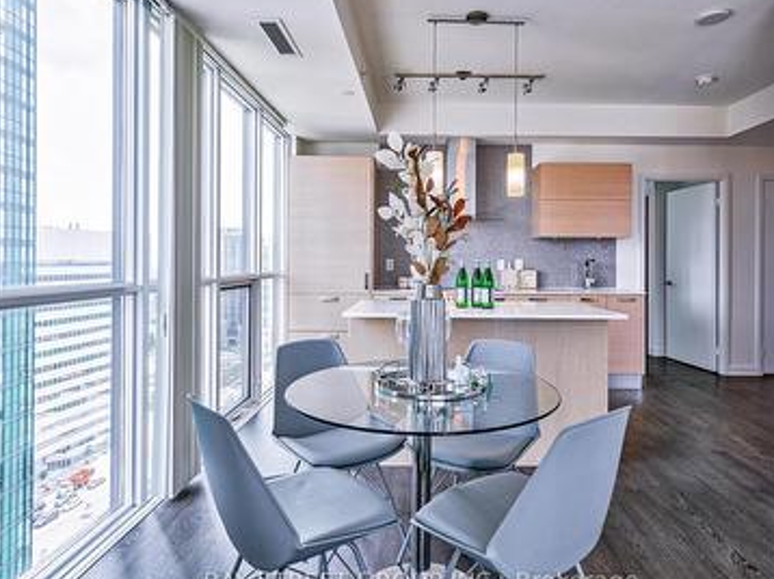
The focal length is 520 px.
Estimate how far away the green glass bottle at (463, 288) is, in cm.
383.4
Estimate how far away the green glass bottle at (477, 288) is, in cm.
365.6
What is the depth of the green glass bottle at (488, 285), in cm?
364.6
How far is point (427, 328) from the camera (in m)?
1.90
